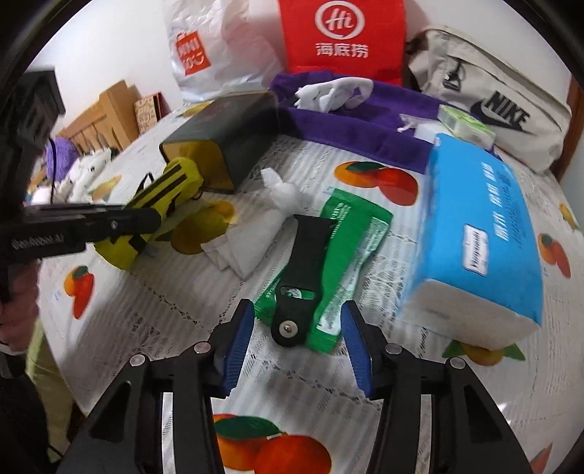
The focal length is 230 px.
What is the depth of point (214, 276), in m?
0.15
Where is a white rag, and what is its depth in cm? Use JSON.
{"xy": [242, 247], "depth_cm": 15.9}
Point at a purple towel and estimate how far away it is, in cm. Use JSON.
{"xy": [364, 130], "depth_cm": 19.9}
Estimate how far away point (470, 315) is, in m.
0.09
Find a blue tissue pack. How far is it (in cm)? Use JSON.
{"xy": [475, 287], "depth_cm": 7.5}
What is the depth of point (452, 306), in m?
0.09
